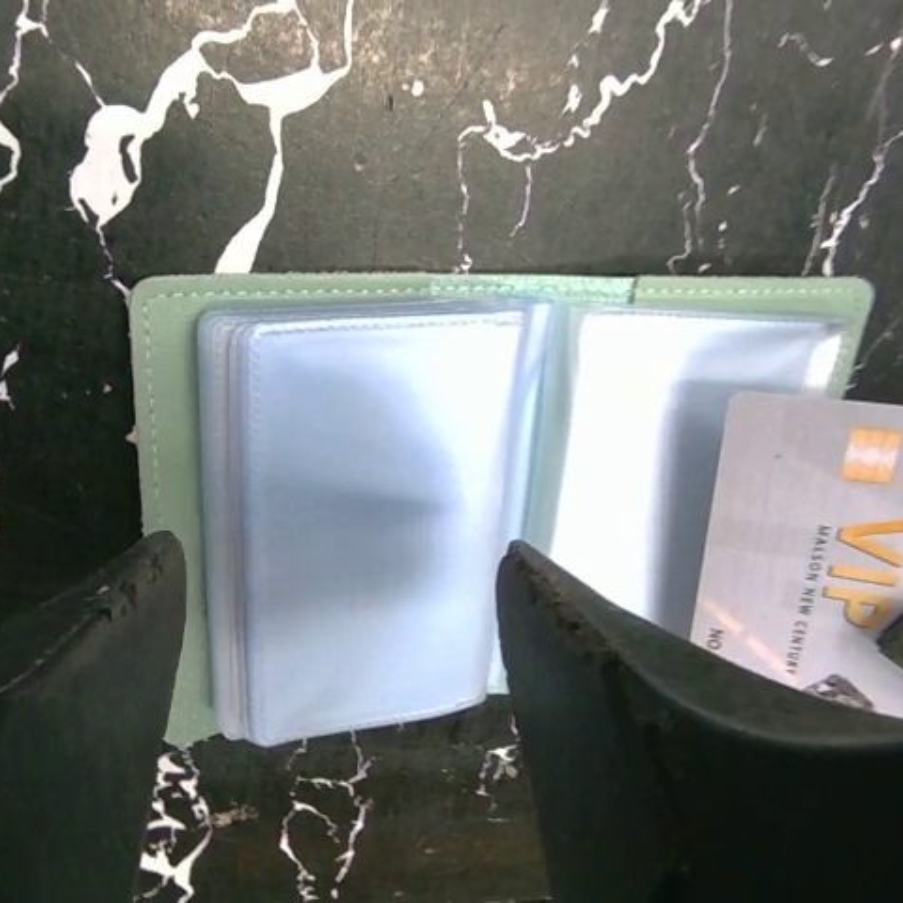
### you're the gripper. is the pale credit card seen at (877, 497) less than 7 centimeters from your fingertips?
no

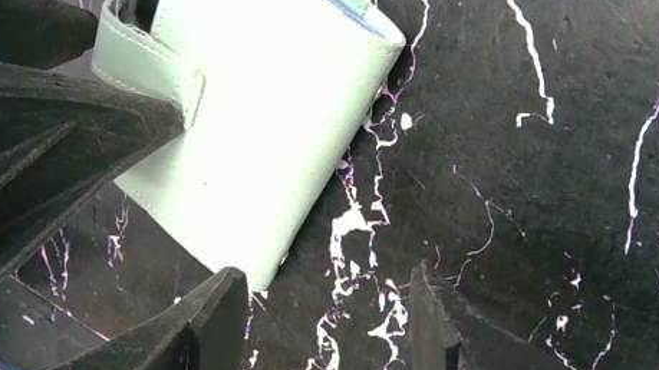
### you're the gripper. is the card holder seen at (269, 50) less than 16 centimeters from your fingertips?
yes

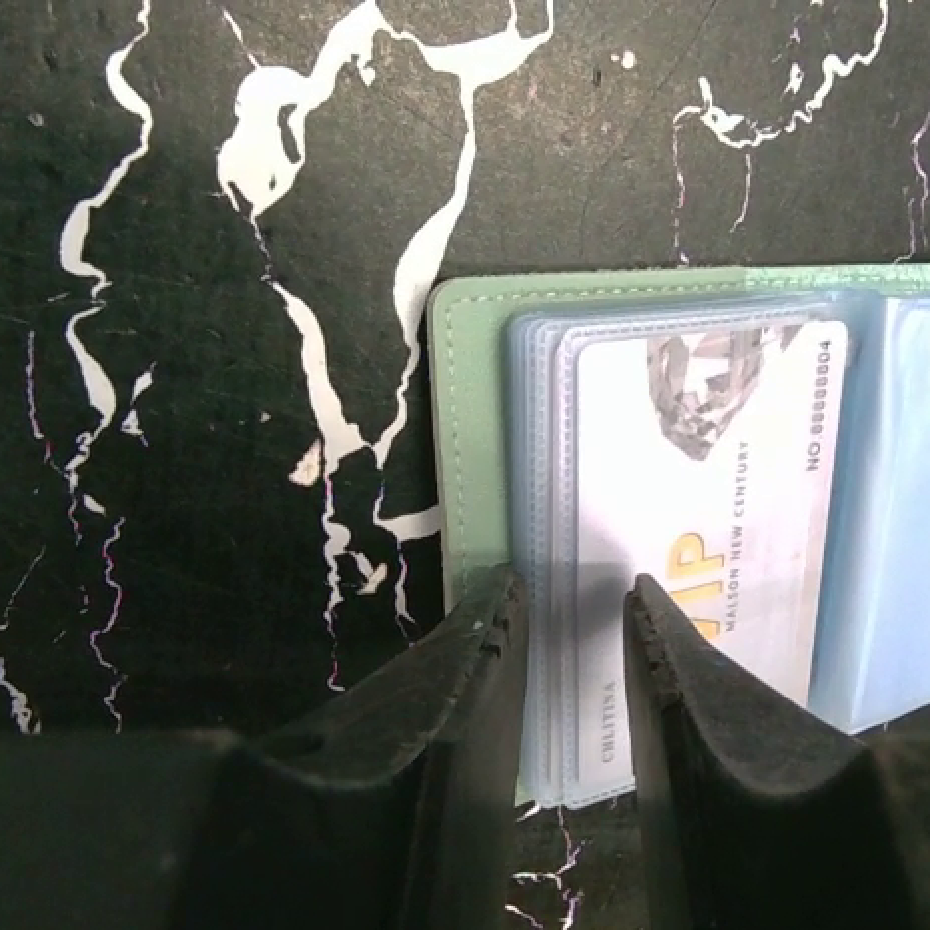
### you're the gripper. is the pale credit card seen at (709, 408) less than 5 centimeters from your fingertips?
yes

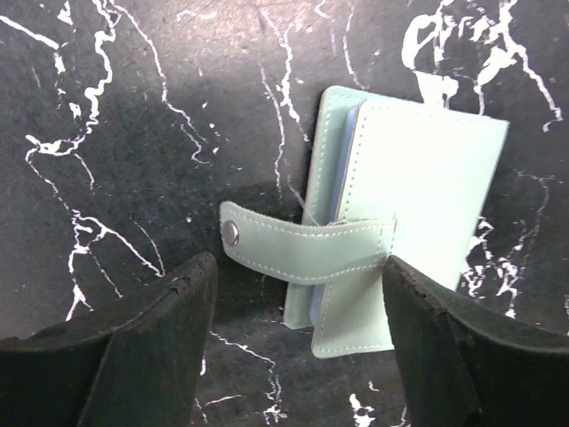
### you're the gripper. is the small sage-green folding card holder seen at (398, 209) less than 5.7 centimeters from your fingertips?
yes

